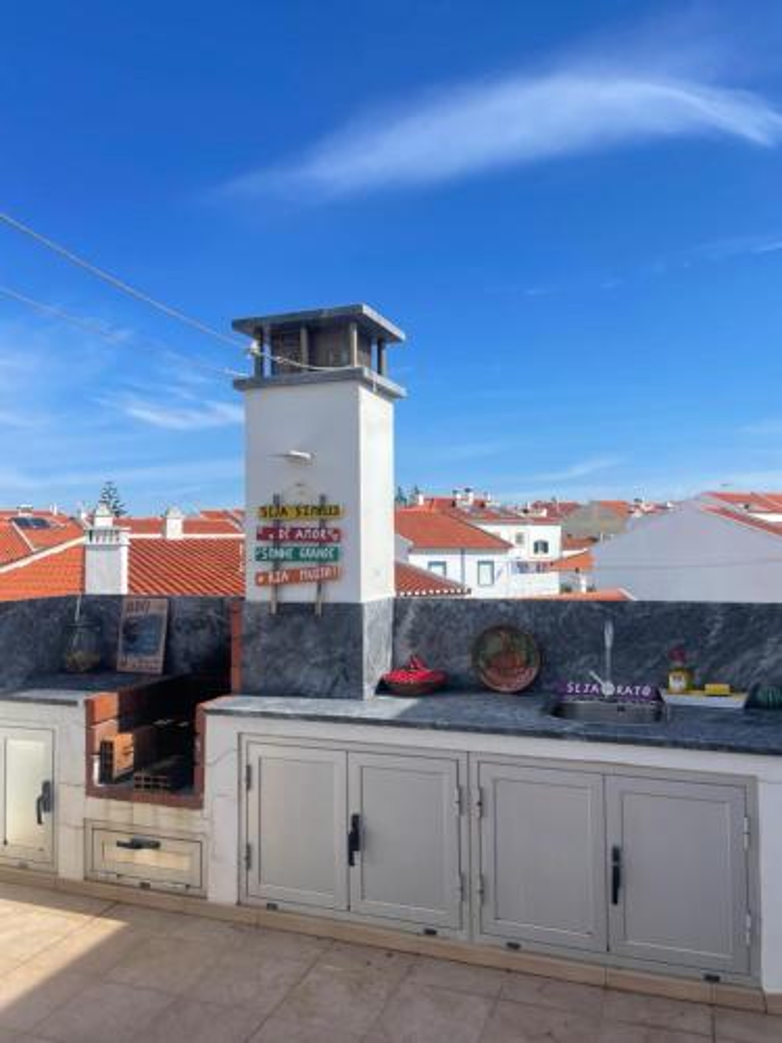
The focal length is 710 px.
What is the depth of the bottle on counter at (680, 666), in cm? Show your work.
Edge pixels: (680, 644), (680, 694)
Real size ≈ 27.3 cm
Size in pixels = 694 − 644 = 50 px
Distance from the camera = focal length × real size ÷ size in pixels = 710 × 27.3 ÷ 50 = 387.7 cm
